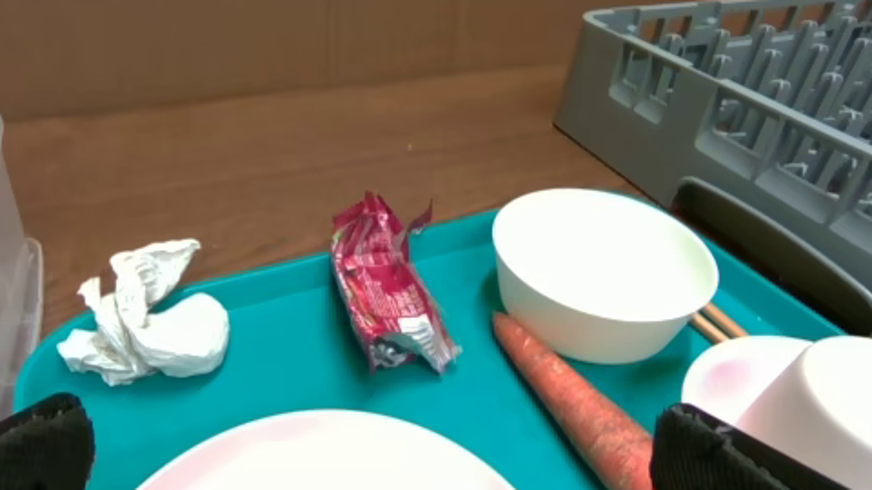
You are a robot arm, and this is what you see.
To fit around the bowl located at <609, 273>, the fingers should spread 11.4 cm.
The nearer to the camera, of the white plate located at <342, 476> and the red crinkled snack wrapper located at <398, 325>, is the white plate.
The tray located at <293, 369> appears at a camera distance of 31.1 cm.
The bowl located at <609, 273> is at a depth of 35.0 cm.
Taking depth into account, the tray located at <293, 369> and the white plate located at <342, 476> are 7.4 cm apart.
